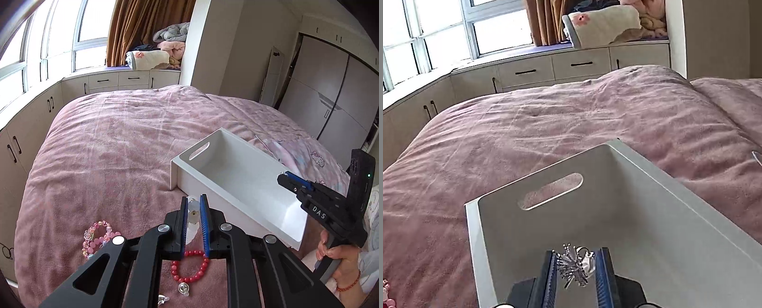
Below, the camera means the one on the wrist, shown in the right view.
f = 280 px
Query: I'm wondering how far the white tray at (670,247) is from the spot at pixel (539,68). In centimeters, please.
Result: About 163.0 centimeters, straight-line.
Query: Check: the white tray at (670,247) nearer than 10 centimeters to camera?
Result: no
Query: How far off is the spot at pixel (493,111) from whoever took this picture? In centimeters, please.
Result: I'd estimate 76.9 centimeters.
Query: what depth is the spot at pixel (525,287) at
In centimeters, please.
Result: Close to 9.1 centimeters.
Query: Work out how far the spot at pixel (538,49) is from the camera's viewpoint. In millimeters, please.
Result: Around 1895 millimeters.
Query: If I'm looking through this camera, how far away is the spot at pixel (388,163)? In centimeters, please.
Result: Its depth is about 112.5 centimeters.
